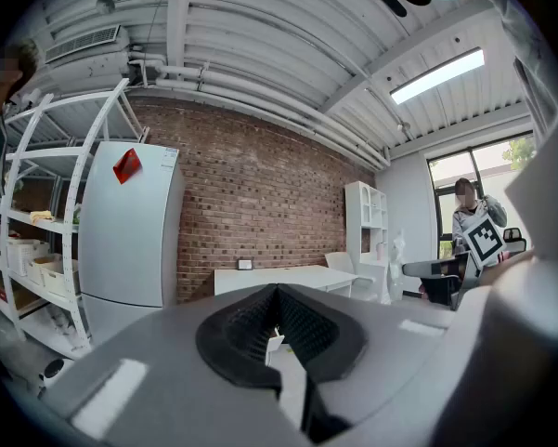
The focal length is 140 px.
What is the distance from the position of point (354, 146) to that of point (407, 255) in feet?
7.710

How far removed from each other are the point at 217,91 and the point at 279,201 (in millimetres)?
1412

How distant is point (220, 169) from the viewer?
1318 mm

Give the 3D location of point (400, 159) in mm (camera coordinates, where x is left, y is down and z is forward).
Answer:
(-2748, -1418, 2433)

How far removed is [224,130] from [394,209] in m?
3.410

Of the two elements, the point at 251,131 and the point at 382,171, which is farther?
the point at 382,171

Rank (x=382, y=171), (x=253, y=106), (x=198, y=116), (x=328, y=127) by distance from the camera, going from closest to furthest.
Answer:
(x=198, y=116) → (x=253, y=106) → (x=328, y=127) → (x=382, y=171)

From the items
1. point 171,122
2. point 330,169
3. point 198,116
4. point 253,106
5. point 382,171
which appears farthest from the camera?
point 382,171

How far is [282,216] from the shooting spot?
162.9cm

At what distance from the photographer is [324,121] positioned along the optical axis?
153.4cm

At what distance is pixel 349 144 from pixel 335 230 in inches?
56.77

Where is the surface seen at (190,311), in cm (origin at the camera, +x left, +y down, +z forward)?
(4.9, 5.0, 6.5)

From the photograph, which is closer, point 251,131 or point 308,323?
point 308,323

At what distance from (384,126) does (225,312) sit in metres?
3.280

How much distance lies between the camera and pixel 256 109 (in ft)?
4.451

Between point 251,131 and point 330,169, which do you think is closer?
point 251,131

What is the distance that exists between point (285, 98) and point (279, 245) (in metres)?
1.680

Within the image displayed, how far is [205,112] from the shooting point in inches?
49.18

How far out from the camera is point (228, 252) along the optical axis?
4.321 ft

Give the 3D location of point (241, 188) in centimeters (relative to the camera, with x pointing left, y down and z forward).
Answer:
(38.6, -36.6, 141.7)

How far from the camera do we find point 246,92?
1.306 metres

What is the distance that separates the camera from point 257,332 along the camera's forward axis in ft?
0.277

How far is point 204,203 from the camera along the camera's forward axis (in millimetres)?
1235
